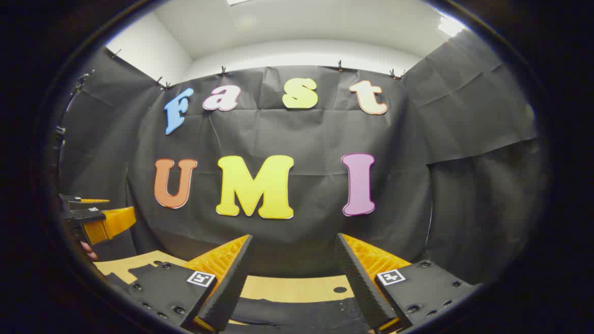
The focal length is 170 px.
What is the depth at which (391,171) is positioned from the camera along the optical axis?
71.1 centimetres

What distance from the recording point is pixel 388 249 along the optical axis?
2.064ft

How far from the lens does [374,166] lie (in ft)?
2.326

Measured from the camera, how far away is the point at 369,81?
89.5 centimetres

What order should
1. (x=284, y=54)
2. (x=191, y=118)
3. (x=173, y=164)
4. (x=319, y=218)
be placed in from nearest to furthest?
(x=319, y=218) → (x=173, y=164) → (x=191, y=118) → (x=284, y=54)

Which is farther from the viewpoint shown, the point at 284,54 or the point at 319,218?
the point at 284,54

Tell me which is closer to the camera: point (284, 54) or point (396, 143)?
point (396, 143)

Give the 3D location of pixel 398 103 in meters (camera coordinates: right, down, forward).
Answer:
(0.640, -0.455, 0.820)

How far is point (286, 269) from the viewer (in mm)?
615

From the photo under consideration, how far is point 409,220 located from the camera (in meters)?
0.642

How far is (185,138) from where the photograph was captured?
2.565 feet

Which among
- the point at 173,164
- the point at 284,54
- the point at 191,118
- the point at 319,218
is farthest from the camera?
the point at 284,54

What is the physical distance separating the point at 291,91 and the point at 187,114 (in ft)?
2.263

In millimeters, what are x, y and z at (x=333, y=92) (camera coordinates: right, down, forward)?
(222, -510, 873)

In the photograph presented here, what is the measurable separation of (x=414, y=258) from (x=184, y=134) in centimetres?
155.4

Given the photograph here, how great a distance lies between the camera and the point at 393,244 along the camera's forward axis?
0.631 m

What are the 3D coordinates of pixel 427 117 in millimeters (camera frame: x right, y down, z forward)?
(791, -343, 710)

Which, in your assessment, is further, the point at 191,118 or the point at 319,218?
the point at 191,118

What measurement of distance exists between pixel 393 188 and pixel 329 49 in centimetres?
165.0

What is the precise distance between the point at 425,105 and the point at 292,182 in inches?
38.40

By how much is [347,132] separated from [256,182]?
512mm

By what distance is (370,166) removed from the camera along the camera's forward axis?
2.321ft

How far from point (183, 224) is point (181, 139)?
1.790 feet
